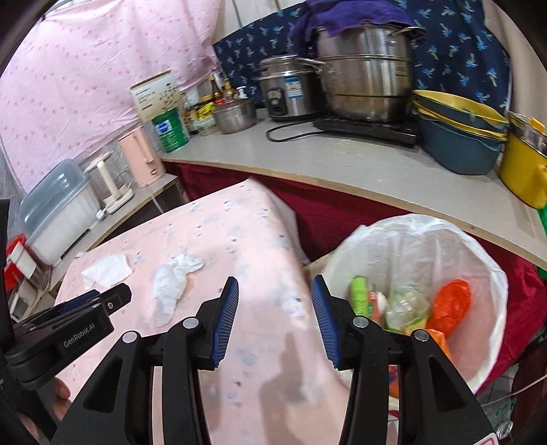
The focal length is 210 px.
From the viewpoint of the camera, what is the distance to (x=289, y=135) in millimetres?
584

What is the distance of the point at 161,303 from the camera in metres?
0.27

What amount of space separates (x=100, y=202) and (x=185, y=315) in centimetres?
77.1

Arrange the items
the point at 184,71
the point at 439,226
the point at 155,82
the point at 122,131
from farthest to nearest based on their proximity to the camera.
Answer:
1. the point at 184,71
2. the point at 122,131
3. the point at 155,82
4. the point at 439,226

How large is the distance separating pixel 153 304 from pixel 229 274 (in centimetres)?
13.4

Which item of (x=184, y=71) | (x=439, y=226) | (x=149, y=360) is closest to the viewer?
(x=149, y=360)

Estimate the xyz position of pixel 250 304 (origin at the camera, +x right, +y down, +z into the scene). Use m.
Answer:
(-0.030, 0.089, 0.243)

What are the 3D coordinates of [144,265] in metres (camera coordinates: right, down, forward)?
(-0.248, 0.068, 0.344)

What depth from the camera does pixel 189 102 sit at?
89.7 cm

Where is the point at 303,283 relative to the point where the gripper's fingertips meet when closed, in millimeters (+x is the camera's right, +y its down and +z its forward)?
(33, 29, 126)

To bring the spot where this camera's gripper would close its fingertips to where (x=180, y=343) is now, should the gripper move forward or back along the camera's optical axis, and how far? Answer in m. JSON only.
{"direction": "back", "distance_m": 0.066}

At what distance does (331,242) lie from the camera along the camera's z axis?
0.62m

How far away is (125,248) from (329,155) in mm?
510

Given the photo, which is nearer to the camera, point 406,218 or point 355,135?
point 406,218

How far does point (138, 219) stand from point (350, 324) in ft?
2.60

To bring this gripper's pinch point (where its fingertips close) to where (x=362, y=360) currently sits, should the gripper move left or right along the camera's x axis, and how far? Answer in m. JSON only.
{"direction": "right", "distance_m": 0.028}

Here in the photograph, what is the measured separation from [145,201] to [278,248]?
608 millimetres

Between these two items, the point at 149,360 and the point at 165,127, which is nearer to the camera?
the point at 149,360

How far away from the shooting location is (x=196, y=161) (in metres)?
0.62

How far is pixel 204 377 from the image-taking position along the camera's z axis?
0.18 m

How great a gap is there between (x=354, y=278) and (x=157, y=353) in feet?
0.95

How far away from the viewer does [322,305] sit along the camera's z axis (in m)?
0.09

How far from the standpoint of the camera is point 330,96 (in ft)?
1.53

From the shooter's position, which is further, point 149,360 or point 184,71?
point 184,71

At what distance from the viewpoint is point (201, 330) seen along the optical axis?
0.240 ft

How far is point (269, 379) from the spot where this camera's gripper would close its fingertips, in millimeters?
117

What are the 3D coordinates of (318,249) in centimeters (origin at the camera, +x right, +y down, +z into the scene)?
(14.2, 6.3, 67.5)
